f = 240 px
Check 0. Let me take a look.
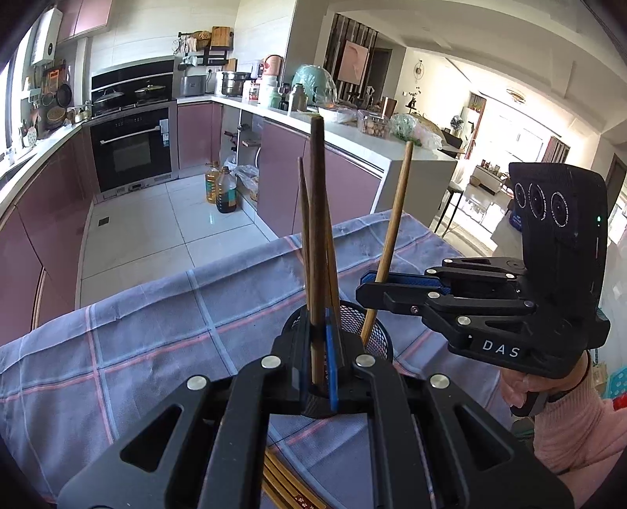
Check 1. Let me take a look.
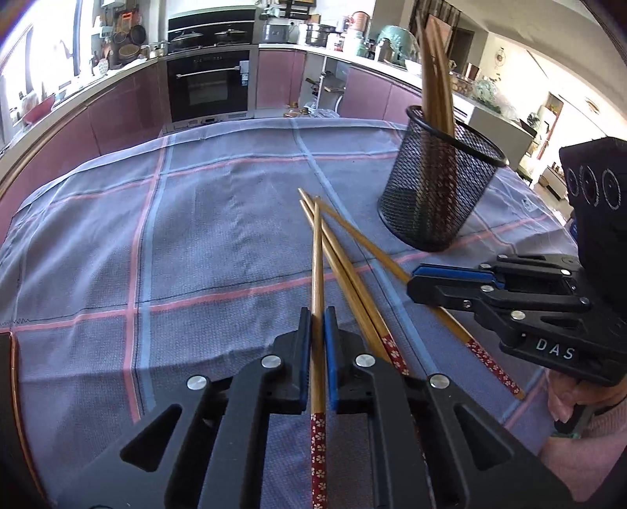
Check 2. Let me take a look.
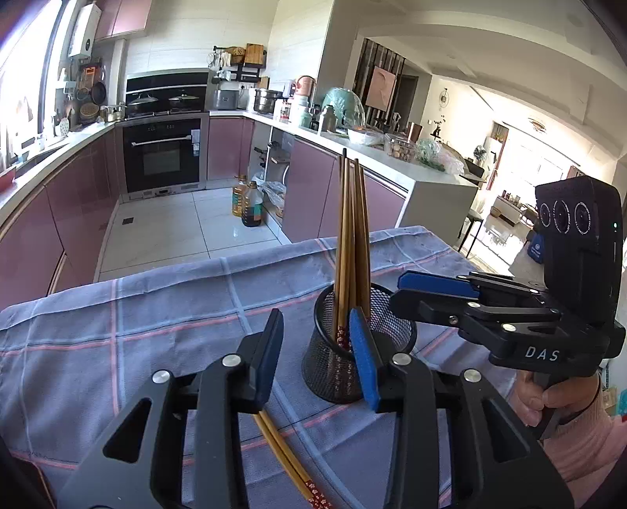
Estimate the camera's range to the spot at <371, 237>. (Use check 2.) 0.45 metres
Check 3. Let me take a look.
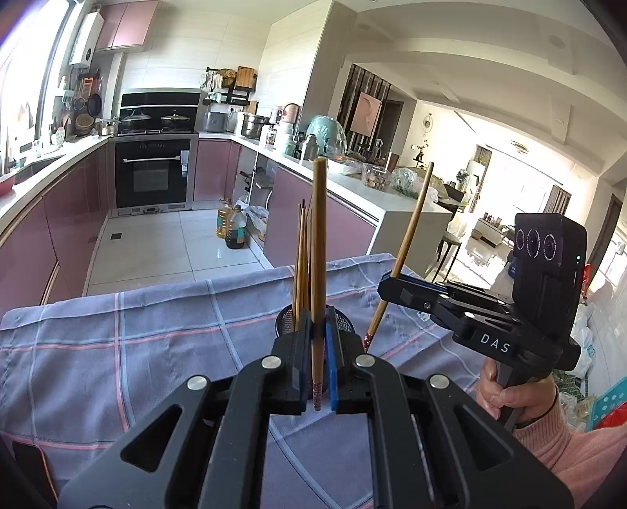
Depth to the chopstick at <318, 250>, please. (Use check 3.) 0.11 metres
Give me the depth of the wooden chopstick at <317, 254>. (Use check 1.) 0.16 metres
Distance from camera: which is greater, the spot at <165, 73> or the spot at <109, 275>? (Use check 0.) The spot at <165, 73>
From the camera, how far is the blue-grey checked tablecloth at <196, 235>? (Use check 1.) 0.16 metres
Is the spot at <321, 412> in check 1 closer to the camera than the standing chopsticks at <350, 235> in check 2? Yes
